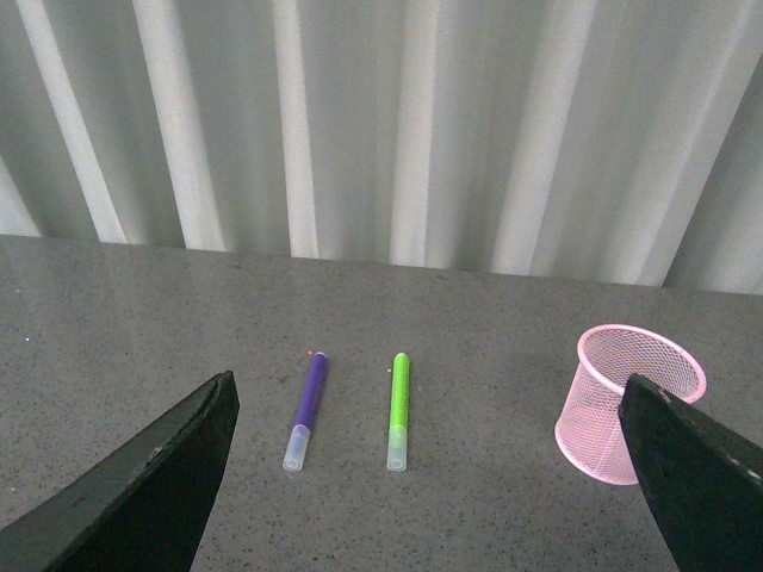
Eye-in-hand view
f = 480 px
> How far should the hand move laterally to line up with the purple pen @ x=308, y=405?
left 7.5 cm
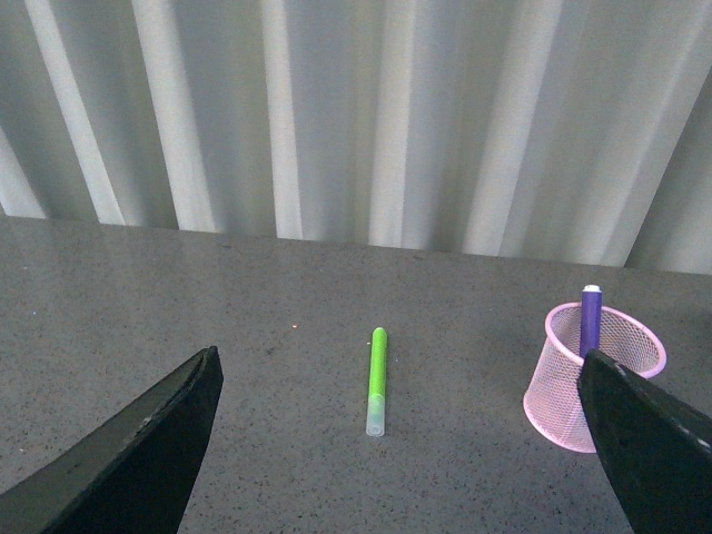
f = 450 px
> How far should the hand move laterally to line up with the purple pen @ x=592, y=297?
right 19.4 cm
